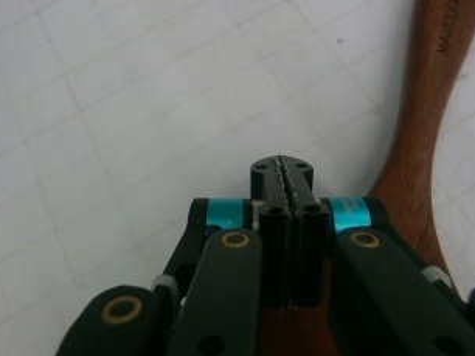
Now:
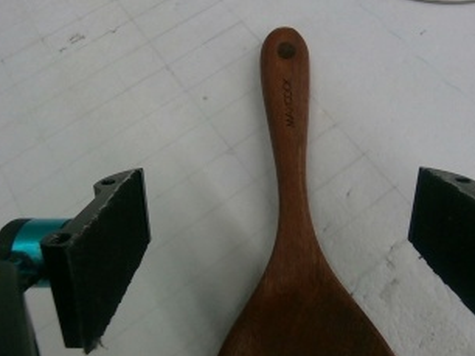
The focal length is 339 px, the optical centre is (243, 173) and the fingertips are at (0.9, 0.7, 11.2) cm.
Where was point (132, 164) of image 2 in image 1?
[246, 117]
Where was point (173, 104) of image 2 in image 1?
[298, 46]
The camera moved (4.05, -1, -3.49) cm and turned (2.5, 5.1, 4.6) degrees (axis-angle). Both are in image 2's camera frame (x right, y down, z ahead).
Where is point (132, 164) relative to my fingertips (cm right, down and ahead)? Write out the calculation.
In image 1: (246, 117)
Lens distortion: small
Corrected for the turn = (246, 117) rotated by (-2.5, -5.1, -4.6) degrees = (212, 133)
Disparity in x = 212 - 132 = 80 px
Pixels from centre = 212 - 243 = -31 px
Depth = (focal length * move right - pixels from centre * move ahead) / disparity = (339 * 4.05 - (-31) * (-3.49)) / 80 = (1372.95 - 108.19) / 80 = 1264.76 / 80 = 15.8 cm
Right of the camera = (x - centre x) * depth / focal length = (132 - 243) * 15.8 / 339 = -5.2 cm
Down from the camera = (y - centre y) * depth / focal length = (164 - 173) * 15.8 / 339 = -0.4 cm
From the fingertips = (right, down, depth) - fingertips = (-5.2, -0.4, 15.8) - (0.9, 0.7, 11.2) = (-6.1, -1.1, 4.6) cm
Between the fingers? no
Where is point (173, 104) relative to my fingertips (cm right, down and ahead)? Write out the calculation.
In image 1: (298, 46)
Lens distortion: small
Corrected for the turn = (298, 46) rotated by (-2.5, -5.1, -4.6) degrees = (257, 61)
Disparity in x = 257 - 173 = 84 px
Pixels from centre = 257 - 243 = 14 px
Depth = (focal length * move right - pixels from centre * move ahead) / disparity = (339 * 4.05 - 14 * (-3.49)) / 84 = (1372.95 - (-48.86)) / 84 = 1421.81 / 84 = 16.9 cm
Right of the camera = (x - centre x) * depth / focal length = (173 - 243) * 16.9 / 339 = -3.5 cm
Down from the camera = (y - centre y) * depth / focal length = (104 - 173) * 16.9 / 339 = -3.4 cm
From the fingertips = (right, down, depth) - fingertips = (-3.5, -3.4, 16.9) - (0.9, 0.7, 11.2) = (-4.4, -4.1, 5.7) cm
Between the fingers? no
